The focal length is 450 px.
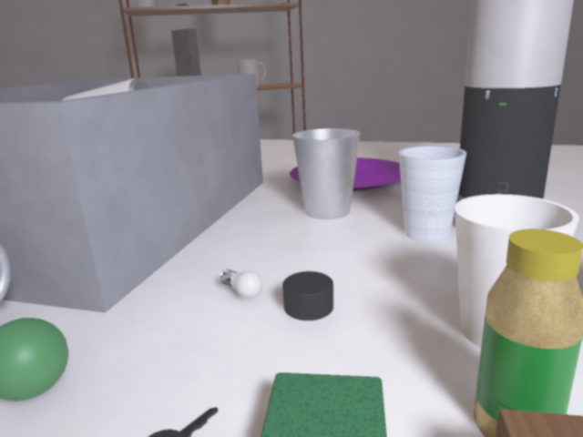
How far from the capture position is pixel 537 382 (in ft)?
0.69

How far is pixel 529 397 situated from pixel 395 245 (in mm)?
267

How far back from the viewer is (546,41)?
40.3cm

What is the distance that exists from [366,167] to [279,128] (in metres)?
2.00

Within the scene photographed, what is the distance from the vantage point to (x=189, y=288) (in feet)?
1.34

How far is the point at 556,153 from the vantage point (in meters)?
0.83

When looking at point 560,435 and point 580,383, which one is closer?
point 560,435

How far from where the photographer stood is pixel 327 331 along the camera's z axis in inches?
13.13

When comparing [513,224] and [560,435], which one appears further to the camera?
[513,224]

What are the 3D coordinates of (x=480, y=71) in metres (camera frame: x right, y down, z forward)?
(0.183, -0.142, 0.435)

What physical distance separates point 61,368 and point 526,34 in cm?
45.3

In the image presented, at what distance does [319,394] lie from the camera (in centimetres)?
23.8

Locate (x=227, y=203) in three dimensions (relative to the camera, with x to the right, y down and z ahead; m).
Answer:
(-0.086, -0.020, 0.600)

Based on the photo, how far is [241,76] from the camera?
24.65 inches

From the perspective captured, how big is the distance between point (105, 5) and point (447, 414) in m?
2.60

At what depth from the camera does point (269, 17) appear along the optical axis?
97.91 inches

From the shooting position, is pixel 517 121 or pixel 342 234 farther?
pixel 342 234

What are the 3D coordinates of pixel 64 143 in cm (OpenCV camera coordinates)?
(-16.5, -5.4, 32.6)

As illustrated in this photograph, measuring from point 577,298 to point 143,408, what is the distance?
0.24 m

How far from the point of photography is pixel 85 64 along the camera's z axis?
2.38 m

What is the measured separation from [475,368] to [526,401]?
0.07 meters

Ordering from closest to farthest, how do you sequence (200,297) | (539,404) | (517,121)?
(539,404) < (200,297) < (517,121)

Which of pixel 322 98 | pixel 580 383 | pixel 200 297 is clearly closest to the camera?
pixel 580 383
